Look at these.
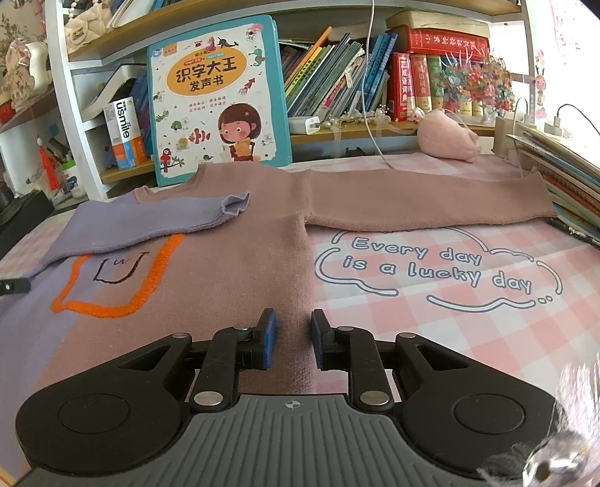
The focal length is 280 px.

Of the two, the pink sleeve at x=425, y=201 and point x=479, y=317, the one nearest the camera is point x=479, y=317.
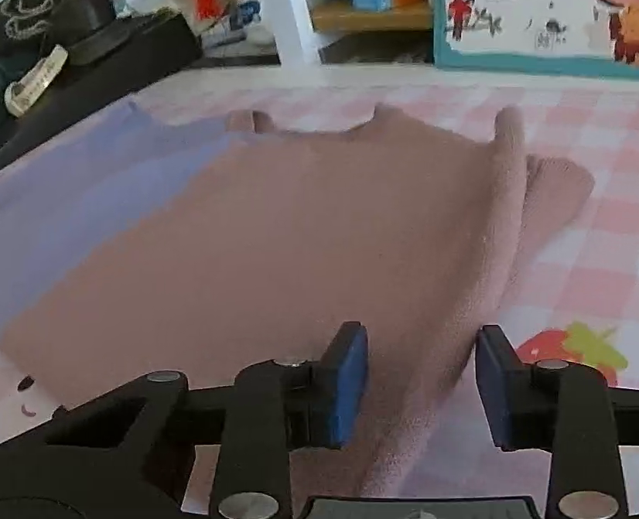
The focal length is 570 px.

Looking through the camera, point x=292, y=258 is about 0.209 m away.
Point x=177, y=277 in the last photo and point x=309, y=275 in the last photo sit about 0.058 m from each other.
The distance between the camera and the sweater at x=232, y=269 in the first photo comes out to 0.216 m.
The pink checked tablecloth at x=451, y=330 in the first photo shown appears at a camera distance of 0.150 m.
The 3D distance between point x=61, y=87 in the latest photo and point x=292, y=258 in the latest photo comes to 0.547 m.
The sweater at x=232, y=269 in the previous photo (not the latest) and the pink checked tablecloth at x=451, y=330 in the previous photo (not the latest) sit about 0.163 m from each other.
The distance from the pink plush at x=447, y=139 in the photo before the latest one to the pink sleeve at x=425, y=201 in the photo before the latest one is 0.192 m.
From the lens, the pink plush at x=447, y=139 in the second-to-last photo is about 0.382 m away.
